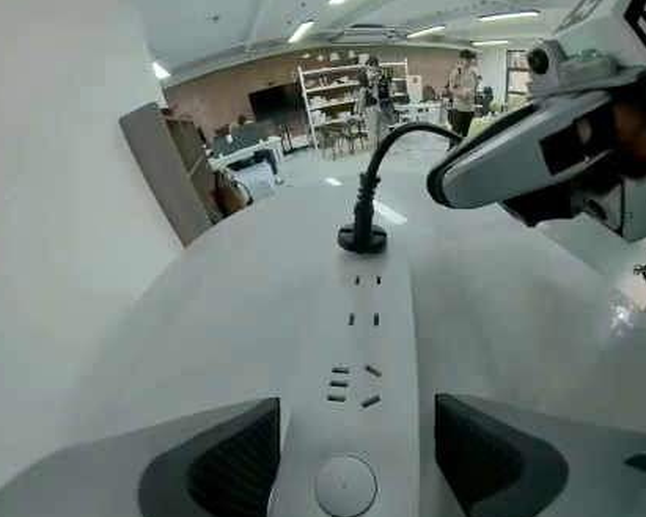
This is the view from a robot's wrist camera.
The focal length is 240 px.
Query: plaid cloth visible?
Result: No
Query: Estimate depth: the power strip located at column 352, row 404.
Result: 8.4 centimeters
